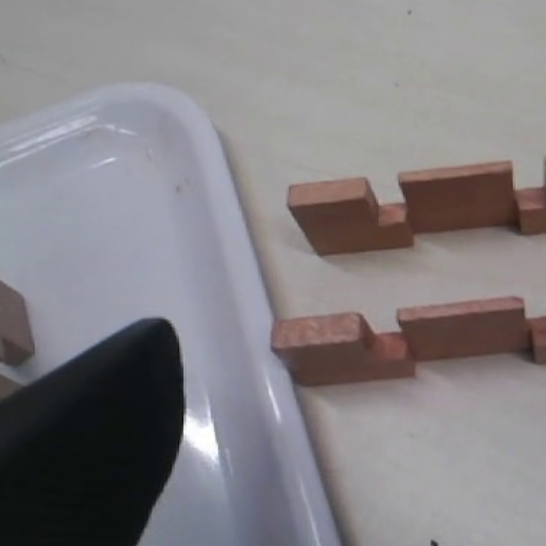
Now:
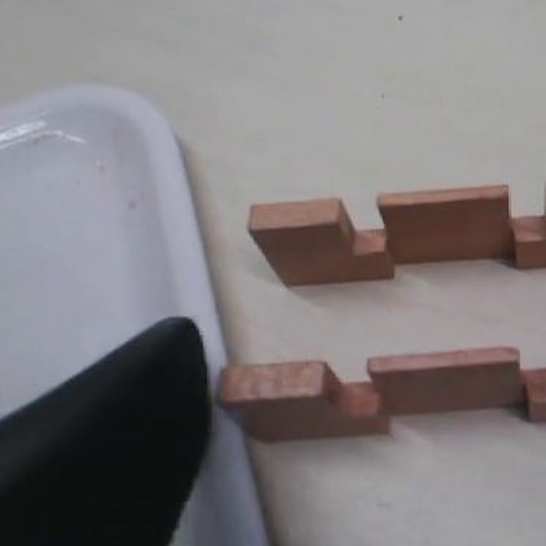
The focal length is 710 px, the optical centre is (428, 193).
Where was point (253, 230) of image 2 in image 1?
[291, 206]
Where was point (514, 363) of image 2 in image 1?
[520, 310]
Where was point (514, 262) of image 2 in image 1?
[519, 228]
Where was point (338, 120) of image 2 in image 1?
[358, 108]
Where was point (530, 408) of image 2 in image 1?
[535, 351]
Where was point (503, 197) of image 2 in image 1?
[507, 171]
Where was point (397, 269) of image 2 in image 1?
[417, 238]
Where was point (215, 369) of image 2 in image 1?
[265, 324]
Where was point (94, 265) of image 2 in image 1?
[149, 242]
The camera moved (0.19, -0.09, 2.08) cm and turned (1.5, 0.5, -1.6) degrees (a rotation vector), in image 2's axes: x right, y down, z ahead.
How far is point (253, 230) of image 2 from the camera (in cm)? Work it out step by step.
Same point in image 1: (291, 206)
Lens distortion: small
Corrected for the turn = (291, 206) rotated by (-1.5, -0.5, 1.6) degrees = (284, 221)
Shift in x = 284 − 253 = 31 px
Pixels from centre = 284 − 428 = -144 px
Depth = (focal length × move right − pixels from centre × move ahead) ÷ shift = (710 × 0.19 − (-144) × 2.08) ÷ 31 = (134.9 − (-299.52)) ÷ 31 = 434.42 ÷ 31 = 14.0 cm
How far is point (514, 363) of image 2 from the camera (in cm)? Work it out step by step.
Same point in image 1: (520, 310)
Lens distortion: small
Corrected for the turn = (520, 310) rotated by (-1.5, -0.5, 1.6) degrees = (511, 331)
Shift in y = 331 − 363 = -32 px
Pixels from centre = 331 − 193 = 138 px
Depth = (focal length × move down − pixels from centre × move ahead) ÷ shift = (710 × (-0.09) − 138 × 2.08) ÷ (-32) = (-63.9 − 287.04) ÷ (-32) = -350.94 ÷ (-32) = 11.0 cm
